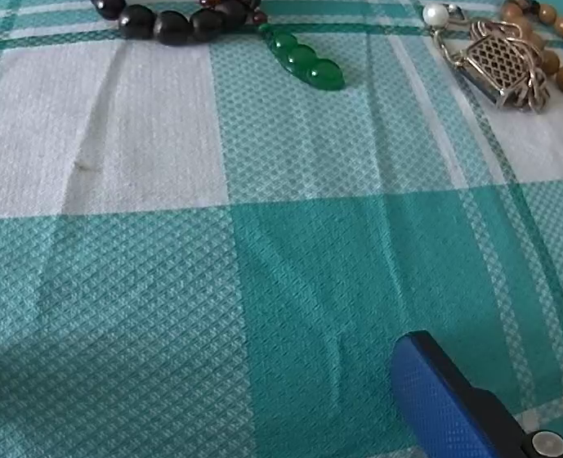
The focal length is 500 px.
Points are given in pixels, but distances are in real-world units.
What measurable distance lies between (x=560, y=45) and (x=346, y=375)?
8.09 inches

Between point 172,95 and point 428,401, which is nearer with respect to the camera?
point 428,401

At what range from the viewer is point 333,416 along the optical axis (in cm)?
11.1

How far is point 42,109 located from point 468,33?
0.585 ft

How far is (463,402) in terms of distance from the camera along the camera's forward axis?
3.42 inches

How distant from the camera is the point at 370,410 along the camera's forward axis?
11.3cm

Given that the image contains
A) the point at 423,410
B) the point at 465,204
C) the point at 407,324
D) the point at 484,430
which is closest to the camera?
the point at 484,430

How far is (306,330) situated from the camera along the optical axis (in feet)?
0.396

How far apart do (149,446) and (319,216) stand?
74 mm

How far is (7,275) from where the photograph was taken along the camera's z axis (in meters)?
0.112

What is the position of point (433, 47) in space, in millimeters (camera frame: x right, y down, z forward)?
(65, -72, 191)

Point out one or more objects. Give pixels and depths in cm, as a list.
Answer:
- checked sheet (100,240): 12.3 cm

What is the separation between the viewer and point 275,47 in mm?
169

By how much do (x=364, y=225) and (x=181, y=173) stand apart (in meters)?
0.053

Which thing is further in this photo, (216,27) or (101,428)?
(216,27)

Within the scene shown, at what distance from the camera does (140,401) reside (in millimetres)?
105

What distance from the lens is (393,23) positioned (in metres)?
0.196

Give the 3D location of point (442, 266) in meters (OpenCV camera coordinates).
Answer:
(0.046, 0.011, 0.137)
